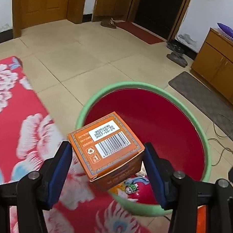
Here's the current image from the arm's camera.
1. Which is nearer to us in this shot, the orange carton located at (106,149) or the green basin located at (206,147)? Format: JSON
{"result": "orange carton"}
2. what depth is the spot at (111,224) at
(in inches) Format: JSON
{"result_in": 5}
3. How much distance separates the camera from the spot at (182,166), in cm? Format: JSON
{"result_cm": 31}
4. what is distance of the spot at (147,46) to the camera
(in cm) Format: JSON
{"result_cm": 180}
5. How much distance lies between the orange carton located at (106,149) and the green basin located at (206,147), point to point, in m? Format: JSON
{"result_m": 0.23}
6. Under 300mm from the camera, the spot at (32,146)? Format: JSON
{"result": true}
